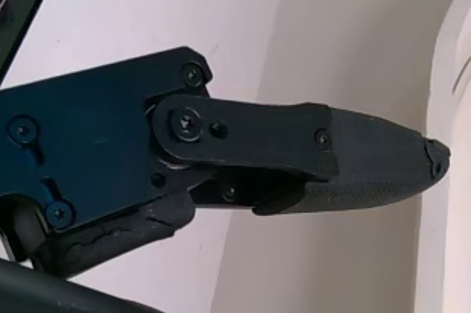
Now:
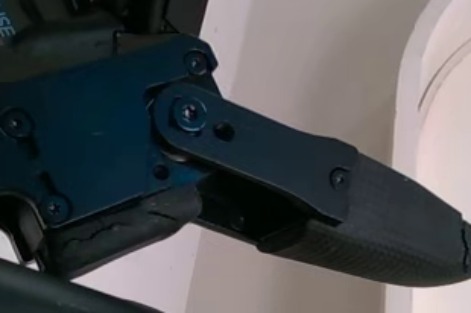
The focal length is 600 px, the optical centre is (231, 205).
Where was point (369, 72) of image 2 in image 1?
[403, 55]
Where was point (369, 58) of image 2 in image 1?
[403, 41]
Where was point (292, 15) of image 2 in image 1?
out of view
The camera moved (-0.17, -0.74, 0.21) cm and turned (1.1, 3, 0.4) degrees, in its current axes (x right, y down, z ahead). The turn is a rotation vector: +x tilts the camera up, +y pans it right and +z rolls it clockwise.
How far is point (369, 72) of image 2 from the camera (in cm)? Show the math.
In image 1: (403, 55)
Lens distortion: small
Without the rotation = (403, 55) rotated by (-1.1, -3, -0.4) degrees = (368, 68)
Disparity in y = 68 − 72 = -4 px, too small to triangulate
Depth by eye ≈ 85.3 cm
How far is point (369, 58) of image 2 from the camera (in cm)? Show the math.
In image 1: (403, 41)
Lens distortion: small
Without the rotation = (403, 41) rotated by (-1.1, -3, -0.4) degrees = (368, 54)
Disparity in y = 54 − 58 = -4 px, too small to triangulate
Depth by eye ≈ 86.4 cm
